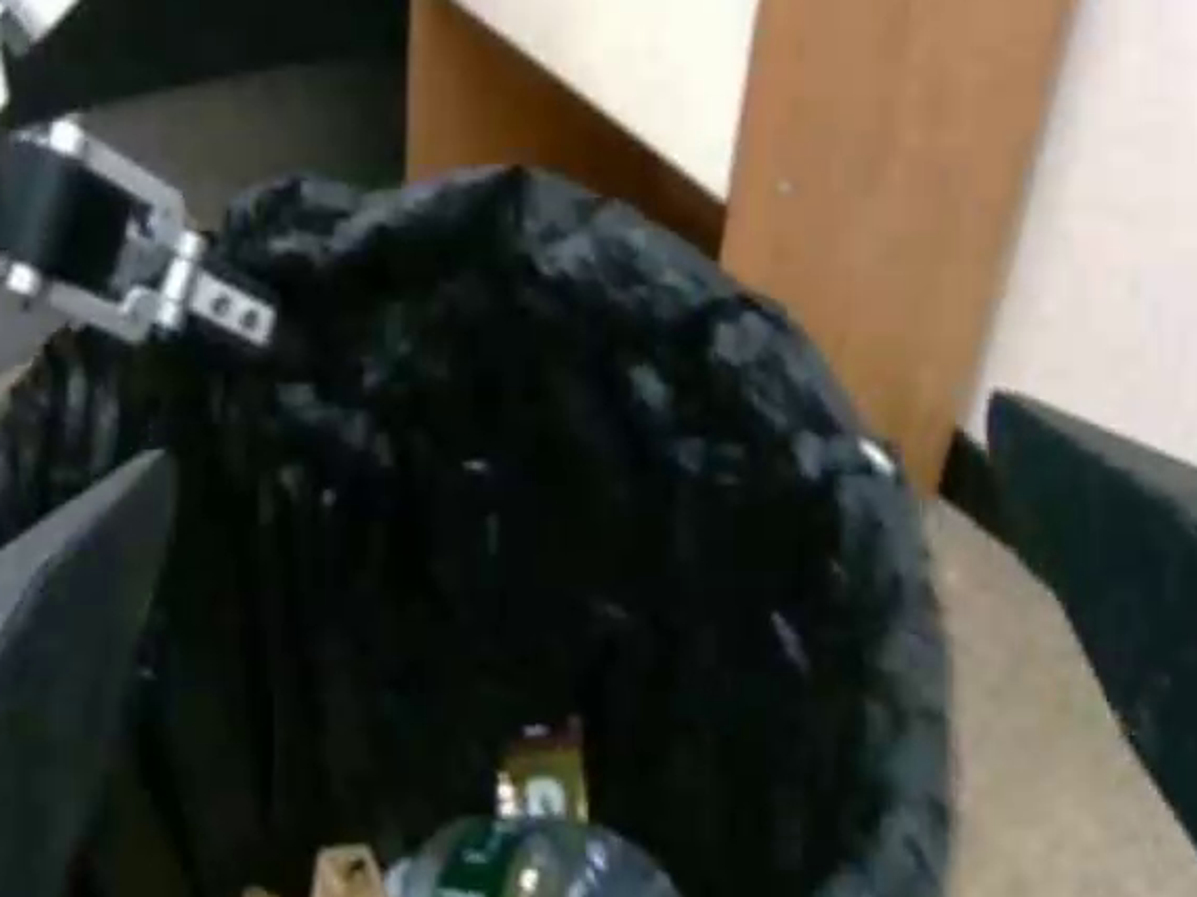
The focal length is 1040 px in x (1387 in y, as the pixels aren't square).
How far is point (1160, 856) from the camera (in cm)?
66.2
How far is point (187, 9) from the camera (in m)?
0.867
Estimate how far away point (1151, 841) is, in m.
0.669
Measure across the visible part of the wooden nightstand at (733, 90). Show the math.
Actual size ~ 49.2 cm
Edge pixels: (413, 24), (1032, 152)
Apparent size = sqrt((1032 - 413)**2 + (152 - 24)**2) = 632 px
